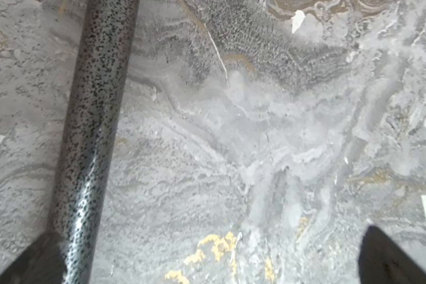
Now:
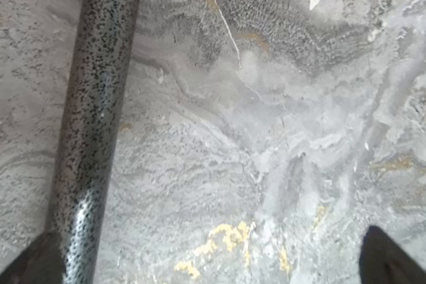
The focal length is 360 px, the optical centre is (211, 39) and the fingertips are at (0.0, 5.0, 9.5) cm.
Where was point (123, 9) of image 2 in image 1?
[120, 32]
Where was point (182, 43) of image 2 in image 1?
[174, 63]
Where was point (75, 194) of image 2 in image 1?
[74, 203]
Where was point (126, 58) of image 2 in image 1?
[122, 77]
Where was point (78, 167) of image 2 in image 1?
[76, 178]
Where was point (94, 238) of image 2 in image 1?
[90, 245]
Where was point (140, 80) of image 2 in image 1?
[134, 98]
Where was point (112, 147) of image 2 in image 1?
[108, 159]
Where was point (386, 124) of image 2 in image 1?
[364, 140]
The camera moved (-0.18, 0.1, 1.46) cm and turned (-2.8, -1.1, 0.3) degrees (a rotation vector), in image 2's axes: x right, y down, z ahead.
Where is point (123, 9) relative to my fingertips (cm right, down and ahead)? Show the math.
Same point in image 1: (120, 32)
Lens distortion: small
With the camera's turn undone = (120, 32) rotated by (2.8, 1.1, -0.3) degrees = (127, 15)
Disparity in y = 15 - 9 = 6 px, too small to triangulate
Depth by eye ≈ 13.6 cm
Right of the camera = (x - centre x) × depth / focal length = (123 - 211) × 13.6 / 360 = -3.3 cm
Down from the camera = (y - centre y) × depth / focal length = (9 - 39) × 13.6 / 360 = -1.1 cm
Offset = (right, down, depth) - fingertips = (-3.3, -1.1, 13.6) - (0.0, 5.0, 9.5) = (-3.3, -6.1, 4.1) cm
Between the fingers? no
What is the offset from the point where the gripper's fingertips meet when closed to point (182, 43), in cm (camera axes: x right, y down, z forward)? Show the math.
Same point in image 1: (174, 63)
Lens distortion: small
With the camera's turn undone = (174, 63) rotated by (2.8, 1.1, -0.3) degrees = (181, 46)
Disparity in y = 46 - 43 = 3 px, too small to triangulate
Depth by eye ≈ 16.9 cm
Right of the camera = (x - centre x) × depth / focal length = (182 - 211) × 16.9 / 360 = -1.4 cm
Down from the camera = (y - centre y) × depth / focal length = (43 - 39) × 16.9 / 360 = 0.2 cm
Offset = (right, down, depth) - fingertips = (-1.4, 0.2, 16.9) - (0.0, 5.0, 9.5) = (-1.4, -4.8, 7.4) cm
Between the fingers? no
